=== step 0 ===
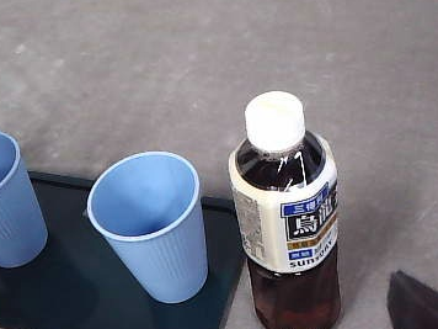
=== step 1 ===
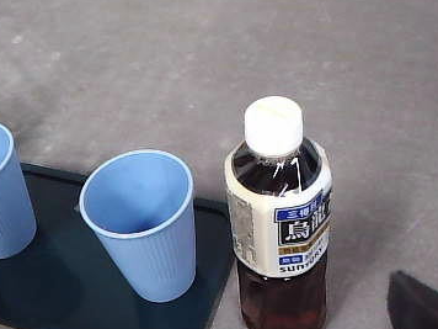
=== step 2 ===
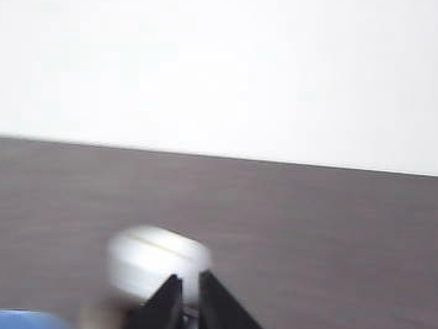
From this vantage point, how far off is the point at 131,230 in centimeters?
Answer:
62.7 cm
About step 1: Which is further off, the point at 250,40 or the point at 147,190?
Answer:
The point at 250,40
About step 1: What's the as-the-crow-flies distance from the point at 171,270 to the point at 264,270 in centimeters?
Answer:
9.5 cm
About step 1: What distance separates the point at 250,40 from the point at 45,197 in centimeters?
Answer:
32.1 cm
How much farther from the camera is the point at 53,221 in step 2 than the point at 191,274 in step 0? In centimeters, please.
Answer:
21.0 cm
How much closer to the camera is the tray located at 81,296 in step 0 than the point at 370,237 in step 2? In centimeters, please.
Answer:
15.3 cm
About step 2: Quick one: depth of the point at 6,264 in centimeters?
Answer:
56.8 cm
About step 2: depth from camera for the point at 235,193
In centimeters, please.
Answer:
70.2 cm
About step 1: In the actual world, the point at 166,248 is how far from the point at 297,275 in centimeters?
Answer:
9.5 cm
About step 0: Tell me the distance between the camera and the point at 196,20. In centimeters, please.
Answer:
73.4 cm
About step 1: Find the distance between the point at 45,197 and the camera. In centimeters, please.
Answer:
54.1 cm
